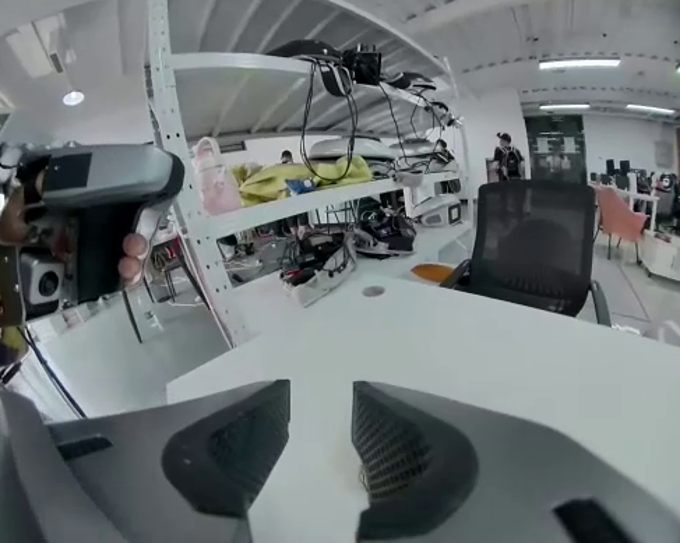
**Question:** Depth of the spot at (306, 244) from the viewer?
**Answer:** Approx. 110.1 cm

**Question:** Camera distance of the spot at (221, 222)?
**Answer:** Approx. 42.6 cm

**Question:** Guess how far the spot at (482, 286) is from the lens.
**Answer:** Approx. 84.2 cm

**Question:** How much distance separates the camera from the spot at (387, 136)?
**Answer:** Approx. 165.3 cm

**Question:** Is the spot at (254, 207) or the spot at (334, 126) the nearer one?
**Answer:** The spot at (254, 207)

